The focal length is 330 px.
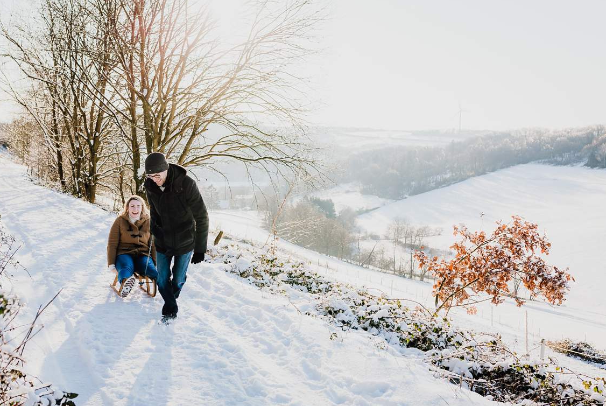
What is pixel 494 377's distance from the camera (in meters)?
4.07

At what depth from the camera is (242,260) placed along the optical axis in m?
6.61

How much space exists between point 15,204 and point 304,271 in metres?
9.09

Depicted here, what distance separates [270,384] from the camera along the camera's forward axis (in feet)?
9.85

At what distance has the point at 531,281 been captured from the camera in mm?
7477

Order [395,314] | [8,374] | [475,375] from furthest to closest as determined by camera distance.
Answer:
[395,314], [475,375], [8,374]

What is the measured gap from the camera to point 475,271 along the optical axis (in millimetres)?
7912

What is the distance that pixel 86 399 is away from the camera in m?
2.56

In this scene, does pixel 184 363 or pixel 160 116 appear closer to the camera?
pixel 184 363

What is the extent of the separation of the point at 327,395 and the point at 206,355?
4.11 ft

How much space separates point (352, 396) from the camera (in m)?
2.96

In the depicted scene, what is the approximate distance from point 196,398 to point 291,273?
449 centimetres

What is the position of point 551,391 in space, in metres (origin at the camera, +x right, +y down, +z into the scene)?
(2.76, 2.09, 3.73)

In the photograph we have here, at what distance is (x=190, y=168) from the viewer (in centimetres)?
1007

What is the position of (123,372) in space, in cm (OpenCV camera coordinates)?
(-158, 149, 291)

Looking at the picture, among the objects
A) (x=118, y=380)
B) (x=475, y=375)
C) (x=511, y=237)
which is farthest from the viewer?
(x=511, y=237)

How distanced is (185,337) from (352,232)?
72.4 metres

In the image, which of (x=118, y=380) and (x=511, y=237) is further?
(x=511, y=237)

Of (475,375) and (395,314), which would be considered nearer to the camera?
(475,375)

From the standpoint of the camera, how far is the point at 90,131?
12335 mm

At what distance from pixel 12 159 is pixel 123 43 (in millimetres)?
43557

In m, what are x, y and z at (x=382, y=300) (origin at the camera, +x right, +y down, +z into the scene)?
(1.41, 1.75, 5.96)

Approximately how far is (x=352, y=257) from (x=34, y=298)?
195 feet
